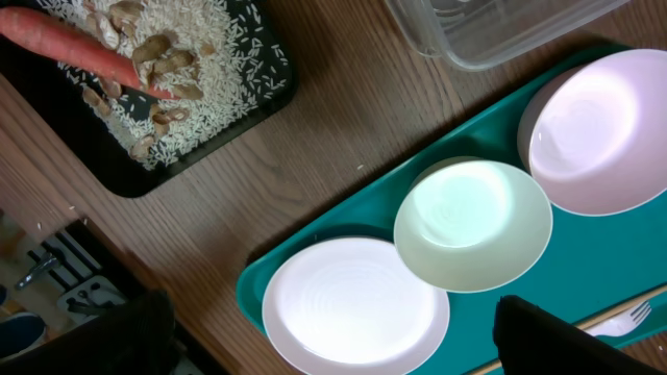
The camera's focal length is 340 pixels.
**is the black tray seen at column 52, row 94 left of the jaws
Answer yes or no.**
yes

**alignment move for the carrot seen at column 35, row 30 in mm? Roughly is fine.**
220 mm to the left; 68 mm up

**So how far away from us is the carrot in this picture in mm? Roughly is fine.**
roughly 247 mm

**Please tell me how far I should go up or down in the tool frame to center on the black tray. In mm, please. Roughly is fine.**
20 mm up

